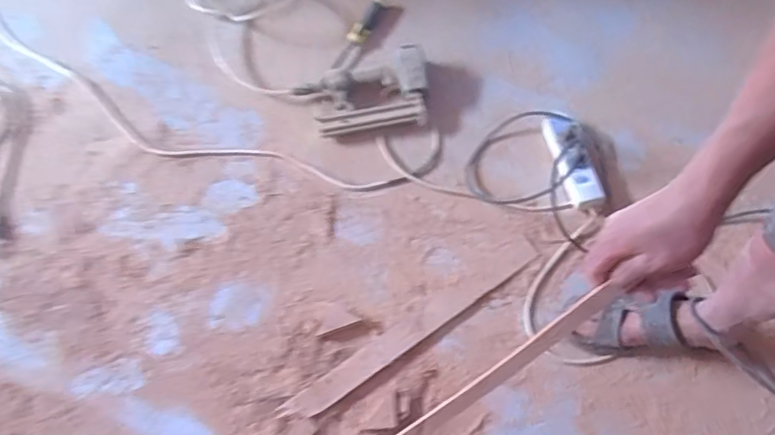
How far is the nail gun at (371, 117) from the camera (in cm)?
113.2
